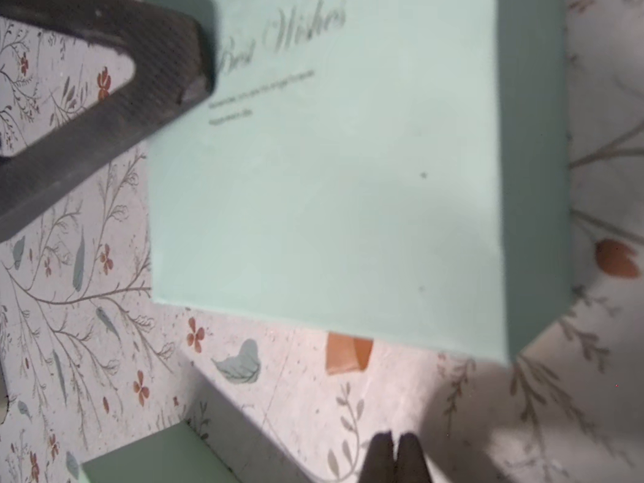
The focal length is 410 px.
Question: Need to know the nearer one: the spot at (134,346) or the spot at (624,190). Answer in a sentence.
Answer: The spot at (624,190) is closest.

Question: How far is the spot at (19,251) from me, looking through this camera? (in centimeters) A rough figure will do. Tell me briefly.
Answer: About 33 cm from the camera.

Question: the depth at the spot at (57,418)? (in centimeters) A rough figure will do. Answer in a sentence.
Answer: It's 29 cm away.

Question: Depth to the spot at (396,206), please. (in centimeters) A rough figure will do. Answer in a sentence.
Answer: It's about 6 cm away.

Question: Which is closest to the camera between the spot at (366,156) and the spot at (15,403)? Answer in a sentence.
Answer: The closer one is the spot at (366,156).

